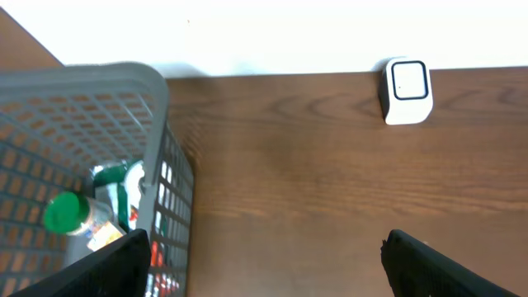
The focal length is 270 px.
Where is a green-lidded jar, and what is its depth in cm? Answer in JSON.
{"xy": [76, 214], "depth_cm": 44.0}
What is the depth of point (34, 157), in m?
0.442
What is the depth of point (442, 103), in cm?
61.3
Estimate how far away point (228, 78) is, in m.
0.688
